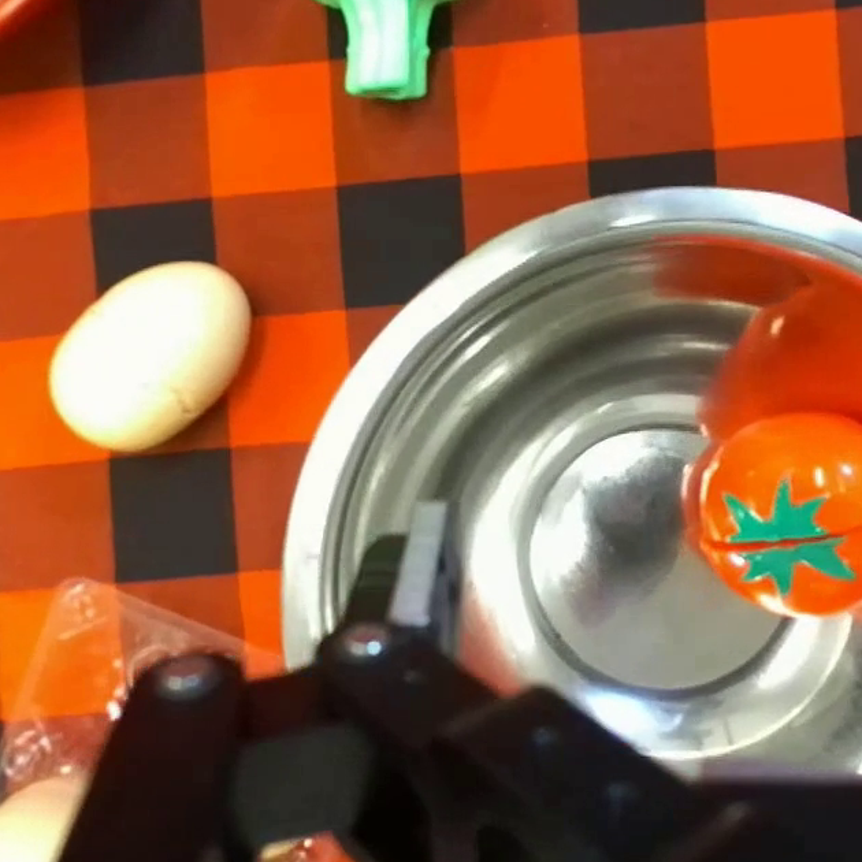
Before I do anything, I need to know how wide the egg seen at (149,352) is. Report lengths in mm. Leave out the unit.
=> 42
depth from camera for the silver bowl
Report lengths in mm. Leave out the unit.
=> 288
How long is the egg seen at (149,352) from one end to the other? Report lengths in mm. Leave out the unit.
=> 63
